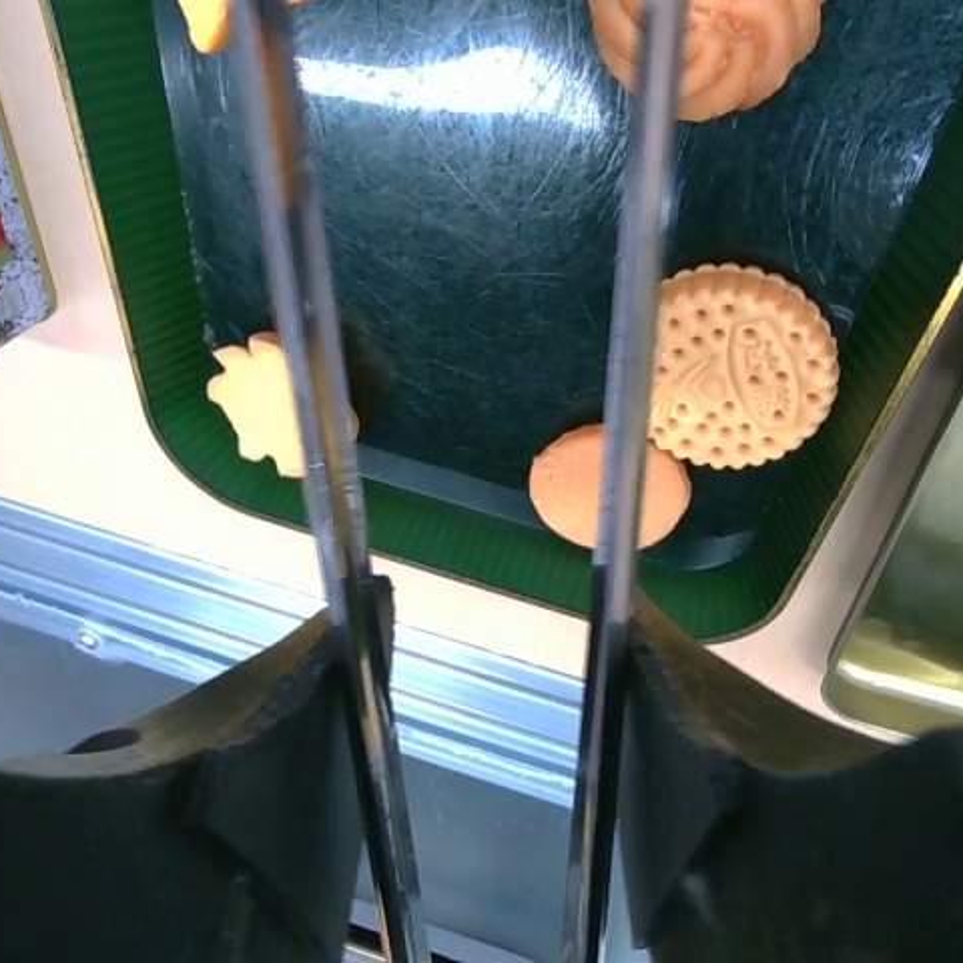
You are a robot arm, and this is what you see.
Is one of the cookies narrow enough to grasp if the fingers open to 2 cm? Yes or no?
no
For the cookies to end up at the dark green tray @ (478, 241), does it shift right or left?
left
